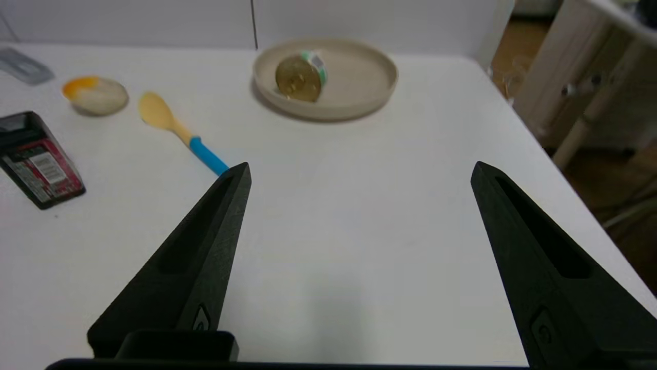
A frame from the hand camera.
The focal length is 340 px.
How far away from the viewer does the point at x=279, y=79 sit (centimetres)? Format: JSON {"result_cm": 45.0}
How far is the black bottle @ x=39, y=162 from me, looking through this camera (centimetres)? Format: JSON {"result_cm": 28.5}
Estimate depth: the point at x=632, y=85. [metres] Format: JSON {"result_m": 1.279}
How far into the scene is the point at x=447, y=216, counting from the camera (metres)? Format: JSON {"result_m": 0.341}
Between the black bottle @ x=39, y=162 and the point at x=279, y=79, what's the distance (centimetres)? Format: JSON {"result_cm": 27.6}
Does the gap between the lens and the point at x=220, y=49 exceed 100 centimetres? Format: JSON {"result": false}
